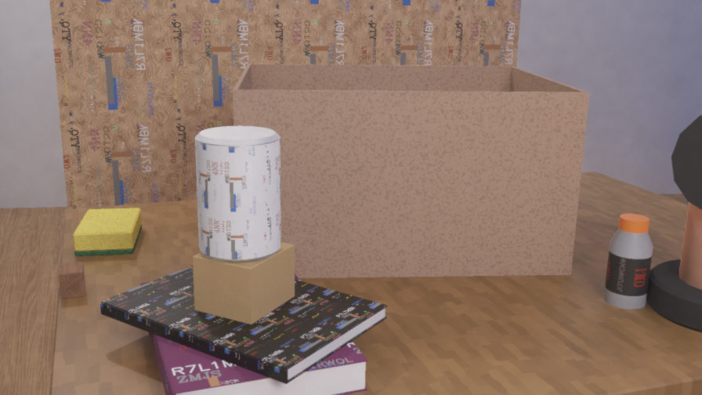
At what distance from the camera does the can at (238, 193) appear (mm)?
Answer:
Around 636 mm.
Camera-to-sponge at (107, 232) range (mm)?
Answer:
Around 936 mm.
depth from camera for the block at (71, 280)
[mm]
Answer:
Around 807 mm.
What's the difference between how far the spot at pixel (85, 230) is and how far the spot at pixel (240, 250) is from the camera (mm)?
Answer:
Around 291 mm.
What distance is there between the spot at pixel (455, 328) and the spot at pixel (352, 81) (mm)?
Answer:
Around 485 mm.
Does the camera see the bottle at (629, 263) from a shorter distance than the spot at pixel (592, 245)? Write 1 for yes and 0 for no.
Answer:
1
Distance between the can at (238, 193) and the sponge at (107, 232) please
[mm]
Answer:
Around 369 mm.
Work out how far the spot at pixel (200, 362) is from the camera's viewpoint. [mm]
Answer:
Around 619 mm.
